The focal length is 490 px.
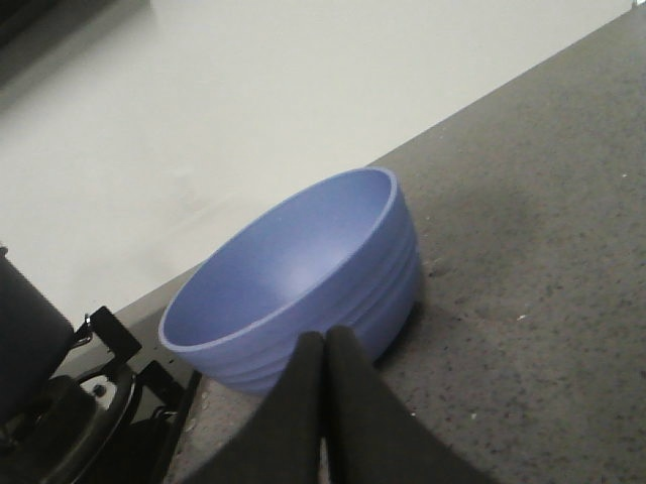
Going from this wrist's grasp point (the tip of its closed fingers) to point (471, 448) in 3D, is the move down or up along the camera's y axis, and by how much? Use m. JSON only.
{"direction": "down", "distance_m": 0.048}

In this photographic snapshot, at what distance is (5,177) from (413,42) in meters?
0.494

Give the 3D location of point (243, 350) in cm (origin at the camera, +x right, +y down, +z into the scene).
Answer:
(-3.4, 4.8, 20.2)

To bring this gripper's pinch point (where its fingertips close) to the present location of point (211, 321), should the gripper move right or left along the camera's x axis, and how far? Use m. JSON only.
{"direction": "left", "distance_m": 0.071}

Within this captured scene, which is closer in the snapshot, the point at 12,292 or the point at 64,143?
the point at 12,292

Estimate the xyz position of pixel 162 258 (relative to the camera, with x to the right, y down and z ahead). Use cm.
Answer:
(-20.9, 3.4, 62.8)

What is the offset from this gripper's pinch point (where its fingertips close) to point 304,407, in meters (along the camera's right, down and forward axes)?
(-0.004, -0.004, -0.038)

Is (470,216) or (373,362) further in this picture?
(470,216)

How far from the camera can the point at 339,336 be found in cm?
10.8

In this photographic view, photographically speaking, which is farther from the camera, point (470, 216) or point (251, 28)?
point (251, 28)

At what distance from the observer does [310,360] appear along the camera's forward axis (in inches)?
3.76

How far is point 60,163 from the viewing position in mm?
581

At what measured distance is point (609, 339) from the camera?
0.189 metres

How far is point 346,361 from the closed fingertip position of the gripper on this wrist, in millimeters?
24

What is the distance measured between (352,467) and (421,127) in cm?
53.8

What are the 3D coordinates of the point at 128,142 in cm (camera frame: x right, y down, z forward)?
(-22.8, -10.2, 57.2)

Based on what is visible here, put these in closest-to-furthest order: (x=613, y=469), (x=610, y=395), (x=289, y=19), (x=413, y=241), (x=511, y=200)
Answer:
(x=613, y=469), (x=610, y=395), (x=413, y=241), (x=511, y=200), (x=289, y=19)

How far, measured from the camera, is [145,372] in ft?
1.316

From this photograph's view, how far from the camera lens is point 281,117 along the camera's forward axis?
563mm

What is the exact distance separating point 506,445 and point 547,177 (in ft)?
0.639

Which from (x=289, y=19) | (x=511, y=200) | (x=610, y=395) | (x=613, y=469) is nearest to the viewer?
(x=613, y=469)

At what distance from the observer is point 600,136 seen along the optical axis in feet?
1.069

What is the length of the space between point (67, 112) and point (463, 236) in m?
0.472

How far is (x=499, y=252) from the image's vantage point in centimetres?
27.6

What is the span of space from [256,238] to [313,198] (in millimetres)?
49

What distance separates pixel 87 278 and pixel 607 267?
60.1 centimetres

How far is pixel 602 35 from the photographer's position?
19.38 inches
